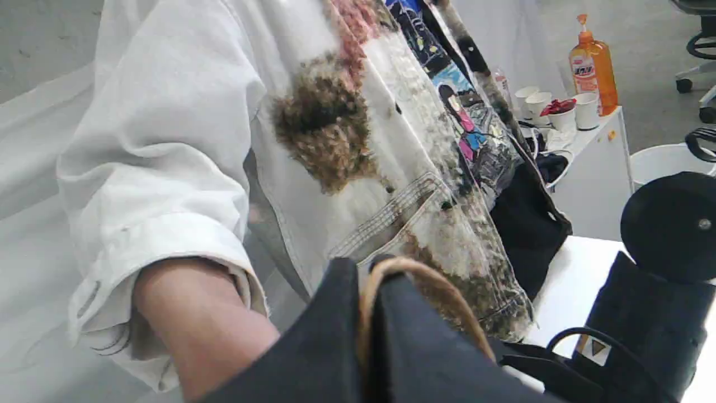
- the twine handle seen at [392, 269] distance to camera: 4 inches
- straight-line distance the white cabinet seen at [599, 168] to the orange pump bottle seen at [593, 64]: 11 inches
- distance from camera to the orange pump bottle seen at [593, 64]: 54 inches
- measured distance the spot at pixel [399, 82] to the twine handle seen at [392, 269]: 17 inches
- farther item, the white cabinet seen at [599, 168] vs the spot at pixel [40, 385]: the white cabinet seen at [599, 168]
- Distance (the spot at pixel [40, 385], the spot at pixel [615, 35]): 160 inches
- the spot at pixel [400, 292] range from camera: 4 inches
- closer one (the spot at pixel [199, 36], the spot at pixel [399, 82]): the spot at pixel [199, 36]
